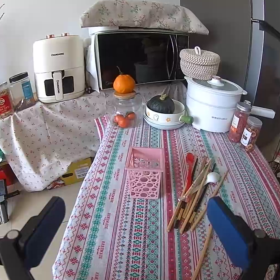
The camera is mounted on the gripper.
Prompt: i need the depth for the red spoon @ (190, 160)
(A) 48.0 cm (B) 99.8 cm
Response: A

Prompt: The dark squash @ (163, 109) width?
(A) 7.0 cm (B) 10.4 cm (C) 22.8 cm (D) 15.4 cm
Response: B

Prompt: Say which is more distant from the camera: the dark squash @ (163, 109) or the pink perforated utensil holder @ (144, 173).
(A) the dark squash (B) the pink perforated utensil holder
Response: A

